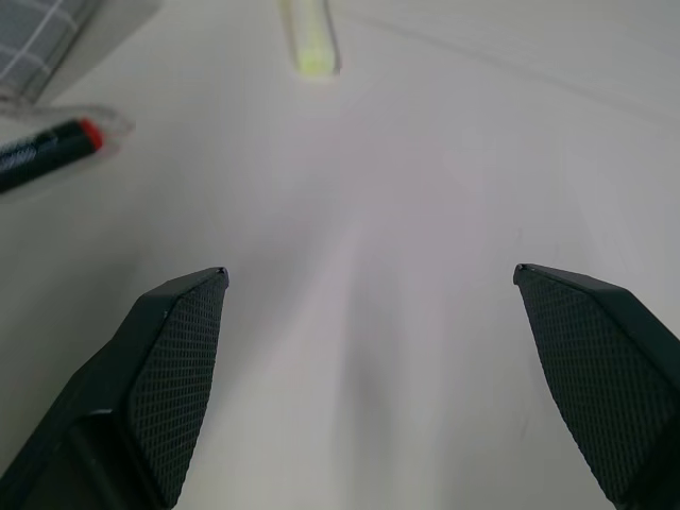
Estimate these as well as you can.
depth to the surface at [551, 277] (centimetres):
8.7
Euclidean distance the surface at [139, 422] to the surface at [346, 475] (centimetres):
11.5
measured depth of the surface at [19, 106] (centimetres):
24.3
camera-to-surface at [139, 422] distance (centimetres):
5.8
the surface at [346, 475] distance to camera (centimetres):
15.3
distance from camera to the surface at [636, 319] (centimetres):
6.8
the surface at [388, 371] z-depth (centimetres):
17.7
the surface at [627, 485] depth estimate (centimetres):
6.3
